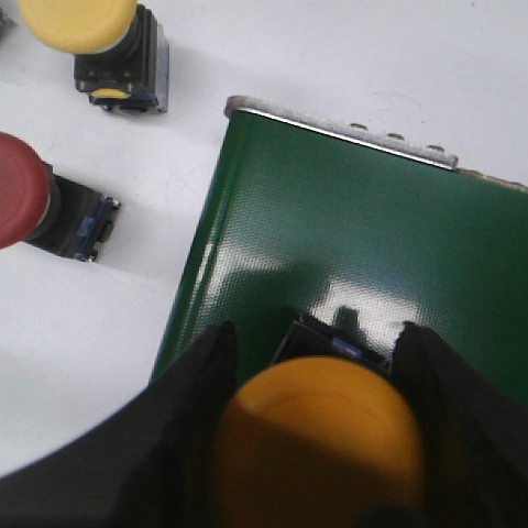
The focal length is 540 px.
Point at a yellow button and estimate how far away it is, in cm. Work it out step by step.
Pixel: (321, 441)
Edges: (216, 442), (420, 442)
Size in the image = 420 - 216 = 204 px
Real size ≈ 3.8 cm
Distance = focal length · real size / size in the image = 540 · 3.8 / 204 = 10.1 cm
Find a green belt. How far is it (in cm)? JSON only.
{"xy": [459, 286], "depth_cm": 18.0}
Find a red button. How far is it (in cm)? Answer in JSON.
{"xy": [2, 202], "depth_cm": 16.9}
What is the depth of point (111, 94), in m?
0.213
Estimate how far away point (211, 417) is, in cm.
10.7
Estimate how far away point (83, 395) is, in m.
0.236
